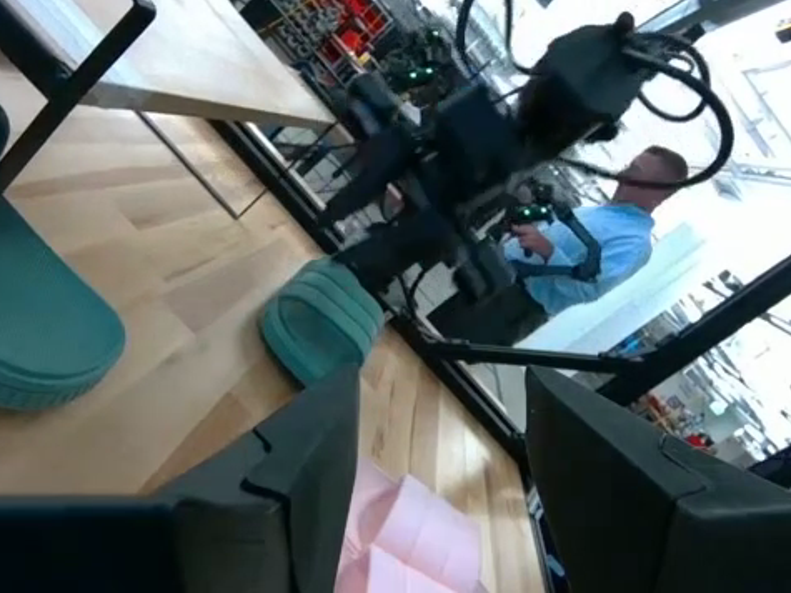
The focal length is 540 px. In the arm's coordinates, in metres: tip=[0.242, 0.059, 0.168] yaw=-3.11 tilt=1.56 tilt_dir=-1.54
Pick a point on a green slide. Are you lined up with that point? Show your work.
Green slide: pixel (7, 328)
Where the gripper would land if lowered vertically: below the picture
Gap right in the picture ≈ -0.092 m
Gap up in the picture ≈ 0.106 m
Picture right, in the arm's axes = (cos(yaw), sin(yaw)) = (cos(-3.11), sin(-3.11)) = (-1.000, -0.032)
Picture up, in the arm's axes = (-sin(yaw), cos(yaw)) = (0.032, -1.000)
Move = gap right * picture right + gap up * picture up = -0.092 * (-1.000, -0.032) + 0.106 * (0.032, -1.000) = (0.095, -0.103) m
New position = tip + move = (0.242, 0.059) + (0.095, -0.103) = (0.337, -0.044) m
Distance to move = sqrt(0.095^2 + (-0.103)^2) = 0.140 m
Lined up (within 0.02 m)? 0.140 >= 0.02, so no
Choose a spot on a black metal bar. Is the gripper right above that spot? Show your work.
Black metal bar: pixel (119, 40)
Where the gripper would land if lowered vertically: below the picture
Gap right in the picture ≈ -0.117 m
Gap up in the picture ≈ 0.078 m
Picture right, in the arm's axes = (cos(yaw), sin(yaw)) = (cos(-3.11), sin(-3.11)) = (-1.000, -0.032)
Picture up, in the arm's axes = (-sin(yaw), cos(yaw)) = (0.032, -1.000)
Move = gap right * picture right + gap up * picture up = -0.117 * (-1.000, -0.032) + 0.078 * (0.032, -1.000) = (0.119, -0.074) m
New position = tip + move = (0.242, 0.059) + (0.119, -0.074) = (0.361, -0.015) m
Distance to move = sqrt(0.119^2 + (-0.074)^2) = 0.140 m
Lined up (within 0.02 m)? 0.140 >= 0.02, so no
